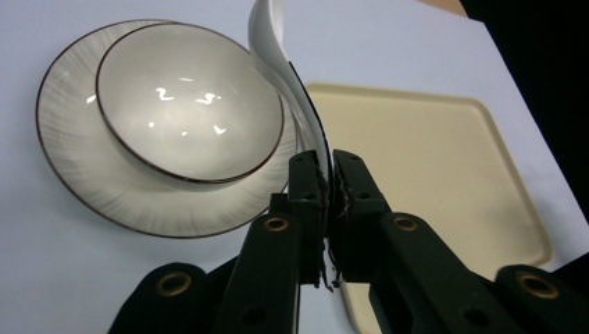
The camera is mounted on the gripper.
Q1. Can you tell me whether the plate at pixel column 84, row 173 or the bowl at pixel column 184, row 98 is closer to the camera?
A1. the plate

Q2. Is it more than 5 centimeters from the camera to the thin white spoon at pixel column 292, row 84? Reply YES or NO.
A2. YES

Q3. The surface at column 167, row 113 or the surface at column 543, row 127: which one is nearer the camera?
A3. the surface at column 167, row 113

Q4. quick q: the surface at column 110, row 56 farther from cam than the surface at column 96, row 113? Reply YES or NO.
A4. NO

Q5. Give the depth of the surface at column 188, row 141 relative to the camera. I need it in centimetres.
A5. approx. 23.7 centimeters

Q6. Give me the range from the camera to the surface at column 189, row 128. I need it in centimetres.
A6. approx. 23.9 centimeters

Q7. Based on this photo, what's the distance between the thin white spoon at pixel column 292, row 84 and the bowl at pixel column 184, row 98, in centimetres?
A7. approx. 15.9 centimeters

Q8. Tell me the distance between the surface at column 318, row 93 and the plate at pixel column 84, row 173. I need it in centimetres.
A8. approx. 23.6 centimeters

